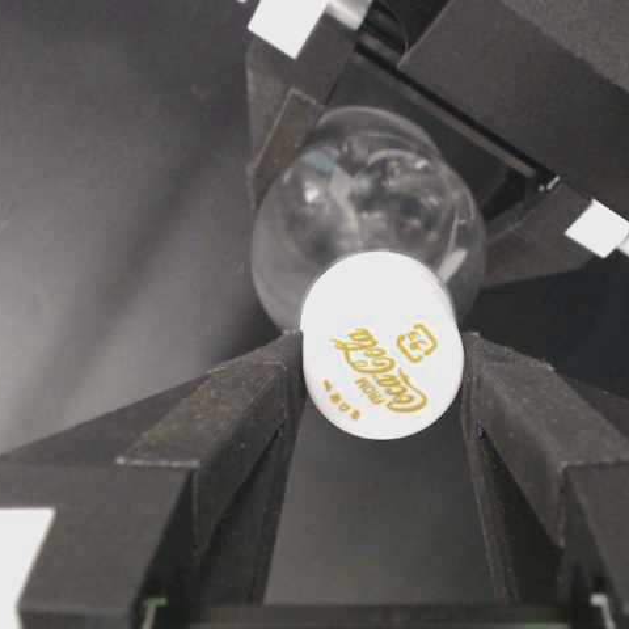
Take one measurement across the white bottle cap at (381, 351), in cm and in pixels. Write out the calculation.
Actual span: about 3.8 cm
Opposite edges: (372, 252), (390, 438)
Apparent span = sqrt((390 - 372)^2 + (438 - 252)^2) = 187 px
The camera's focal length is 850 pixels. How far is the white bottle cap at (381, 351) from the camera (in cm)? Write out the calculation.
Distance = focal length * actual span / apparent span = 850 * 3.8 / 187 = 17.3 cm
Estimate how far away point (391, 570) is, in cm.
41.3
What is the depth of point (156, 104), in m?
0.34
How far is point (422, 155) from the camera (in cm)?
22.7
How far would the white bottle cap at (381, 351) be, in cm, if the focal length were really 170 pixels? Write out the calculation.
Distance = focal length * actual span / apparent span = 170 * 3.8 / 187 = 3.5 cm
